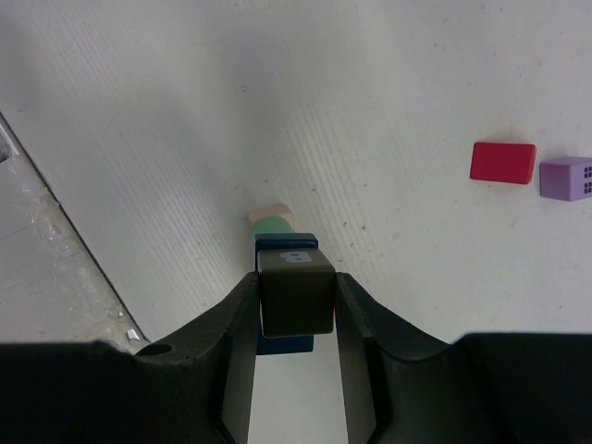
1. If this photo were printed and then turned round through a full circle, which side would the red block @ column 498, row 162 be on, right or left?
right
2. Relative to the purple cube @ column 566, row 176, is steering to the left a move toward or away from it?
away from
